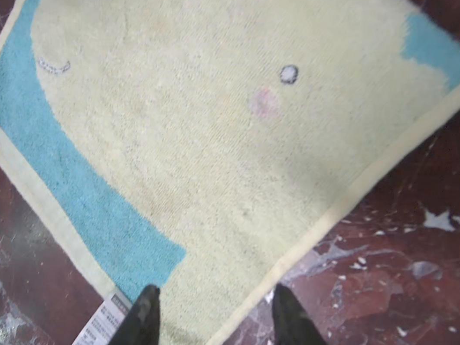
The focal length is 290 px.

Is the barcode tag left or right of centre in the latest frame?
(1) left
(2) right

(1) left

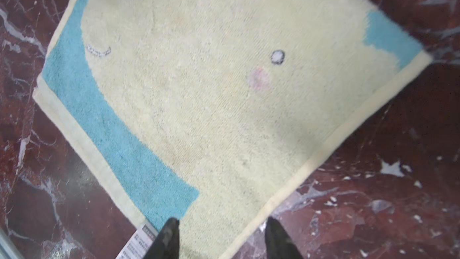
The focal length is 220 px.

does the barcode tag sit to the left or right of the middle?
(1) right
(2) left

(2) left

